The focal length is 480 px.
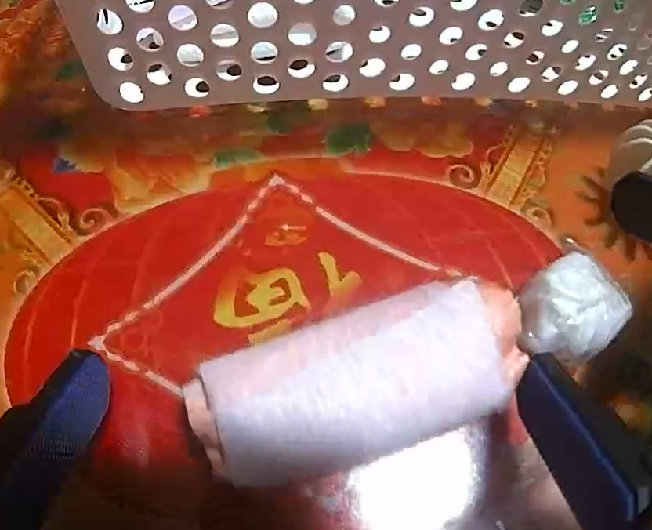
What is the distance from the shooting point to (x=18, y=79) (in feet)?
0.59

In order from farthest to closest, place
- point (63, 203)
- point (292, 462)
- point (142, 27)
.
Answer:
point (63, 203) → point (142, 27) → point (292, 462)

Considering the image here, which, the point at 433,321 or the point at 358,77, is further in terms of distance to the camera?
the point at 358,77

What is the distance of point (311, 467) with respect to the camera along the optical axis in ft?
0.31

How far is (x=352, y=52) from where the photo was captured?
139 mm

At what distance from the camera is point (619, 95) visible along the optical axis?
0.17 m

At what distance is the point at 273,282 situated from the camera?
139mm

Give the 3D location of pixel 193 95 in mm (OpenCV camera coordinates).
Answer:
(-45, -56, 150)

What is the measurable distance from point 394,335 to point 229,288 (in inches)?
2.21

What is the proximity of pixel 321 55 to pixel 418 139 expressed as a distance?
0.168ft

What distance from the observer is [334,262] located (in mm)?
144

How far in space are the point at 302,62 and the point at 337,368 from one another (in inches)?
3.91

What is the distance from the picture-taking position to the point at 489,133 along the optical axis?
174 mm

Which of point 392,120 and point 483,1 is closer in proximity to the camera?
point 483,1

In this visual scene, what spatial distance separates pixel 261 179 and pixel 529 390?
10.5 cm

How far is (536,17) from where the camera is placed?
0.13 meters

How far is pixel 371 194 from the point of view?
0.16 metres

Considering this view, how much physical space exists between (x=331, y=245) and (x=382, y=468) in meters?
0.07

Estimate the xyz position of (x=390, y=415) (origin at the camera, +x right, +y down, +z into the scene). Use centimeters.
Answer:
(1.3, 3.1, 9.6)

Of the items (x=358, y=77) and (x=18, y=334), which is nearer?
(x=18, y=334)

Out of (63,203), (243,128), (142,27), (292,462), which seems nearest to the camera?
(292,462)

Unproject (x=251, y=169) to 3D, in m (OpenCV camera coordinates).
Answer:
(-0.025, -0.032, 0.159)

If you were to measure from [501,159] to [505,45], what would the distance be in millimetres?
44
